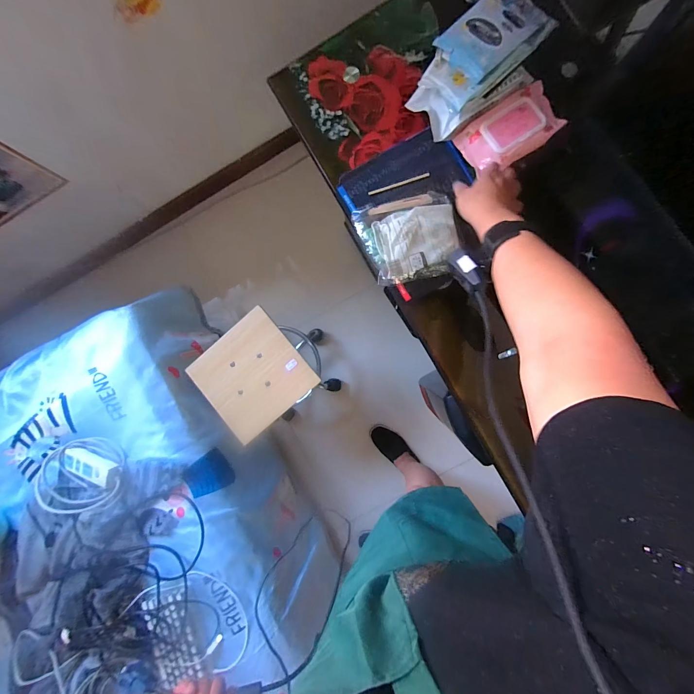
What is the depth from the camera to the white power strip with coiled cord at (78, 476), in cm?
79.5
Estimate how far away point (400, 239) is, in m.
0.516
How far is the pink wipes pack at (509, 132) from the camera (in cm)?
51.7
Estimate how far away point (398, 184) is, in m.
0.554
